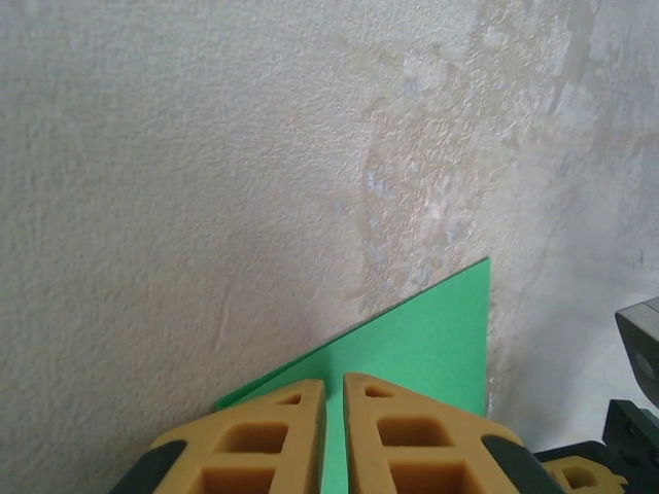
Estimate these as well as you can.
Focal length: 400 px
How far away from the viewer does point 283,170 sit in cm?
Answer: approx. 7.7cm
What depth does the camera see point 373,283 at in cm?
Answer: approx. 9.9cm
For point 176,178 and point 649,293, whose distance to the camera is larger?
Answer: point 649,293
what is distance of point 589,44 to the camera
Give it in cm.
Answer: approx. 15.0cm
